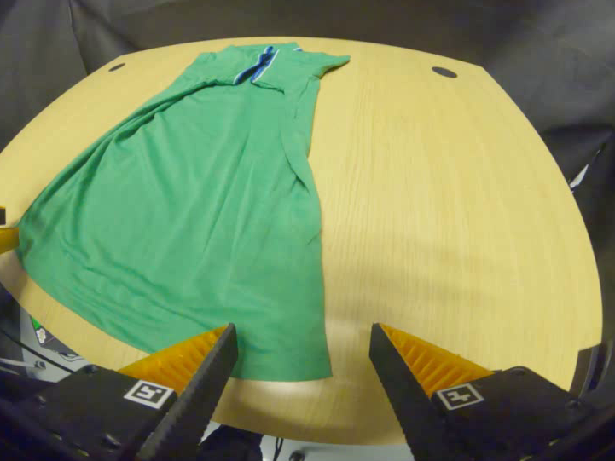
From the camera's point of view, which is nearer: point x=217, y=352 or point x=258, y=25? Answer: point x=217, y=352
Which is nearer to us in this shot, point x=215, y=191 or point x=130, y=308? Answer: point x=130, y=308
From the viewpoint of this shot, is point x=109, y=250 under 40 centimeters away? Yes or no? Answer: yes
distance from camera to point x=411, y=376? Answer: around 9.2 centimeters
From this vantage point, how far off is point x=174, y=212? Answer: around 22.3 centimeters
How far is point x=258, y=25 to point x=217, y=352? Answer: around 74.9 centimeters
